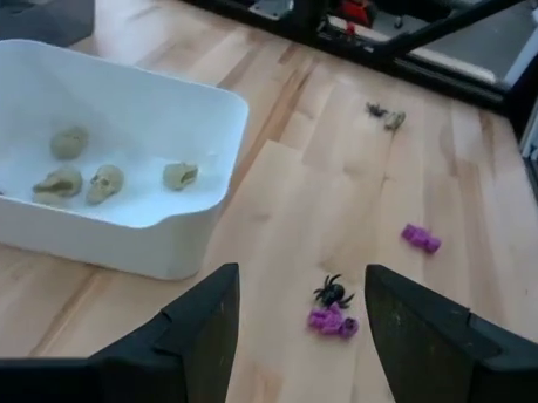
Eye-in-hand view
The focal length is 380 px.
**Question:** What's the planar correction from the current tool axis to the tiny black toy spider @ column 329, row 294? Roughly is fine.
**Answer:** Right: 3 cm; down: 10 cm.

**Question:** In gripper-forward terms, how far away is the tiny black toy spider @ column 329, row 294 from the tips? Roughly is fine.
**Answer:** ~15 cm.

